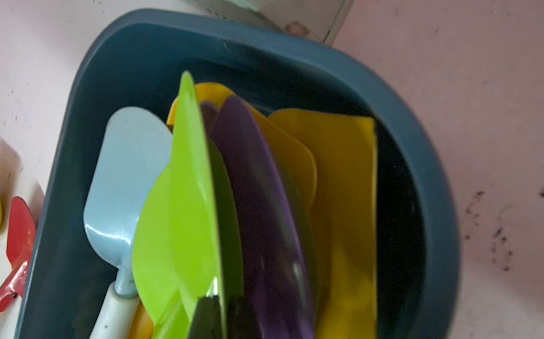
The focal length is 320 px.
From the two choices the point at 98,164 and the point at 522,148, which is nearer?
the point at 522,148

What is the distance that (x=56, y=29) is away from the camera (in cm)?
28.0

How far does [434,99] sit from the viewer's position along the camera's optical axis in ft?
0.428

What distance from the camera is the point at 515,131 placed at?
0.120m

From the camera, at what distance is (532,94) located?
0.117m

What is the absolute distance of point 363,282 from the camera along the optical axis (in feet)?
0.345

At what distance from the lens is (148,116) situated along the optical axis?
0.128 meters

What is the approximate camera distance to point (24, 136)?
1.022 feet

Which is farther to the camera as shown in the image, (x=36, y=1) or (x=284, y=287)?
(x=36, y=1)

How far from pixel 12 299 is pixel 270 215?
14.35 inches

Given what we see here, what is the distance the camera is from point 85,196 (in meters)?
0.167

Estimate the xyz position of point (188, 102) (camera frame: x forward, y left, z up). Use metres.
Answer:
(0.097, 0.027, 0.020)

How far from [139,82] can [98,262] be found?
108mm

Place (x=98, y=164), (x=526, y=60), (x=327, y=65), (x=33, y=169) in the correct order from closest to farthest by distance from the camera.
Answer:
(x=327, y=65), (x=526, y=60), (x=98, y=164), (x=33, y=169)

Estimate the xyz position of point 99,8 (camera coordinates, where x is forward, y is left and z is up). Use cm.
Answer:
(24.4, 14.9, 12.9)

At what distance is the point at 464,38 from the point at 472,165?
0.145 ft

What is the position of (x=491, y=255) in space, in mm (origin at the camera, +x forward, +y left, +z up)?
(125, -75, -27)

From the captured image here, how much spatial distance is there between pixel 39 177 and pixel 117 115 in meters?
0.233

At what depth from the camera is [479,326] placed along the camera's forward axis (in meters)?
0.127

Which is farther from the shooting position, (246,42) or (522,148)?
(522,148)

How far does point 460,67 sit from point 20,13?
1.436 ft

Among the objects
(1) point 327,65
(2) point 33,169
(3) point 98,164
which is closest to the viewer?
(1) point 327,65

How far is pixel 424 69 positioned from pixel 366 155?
0.187 feet
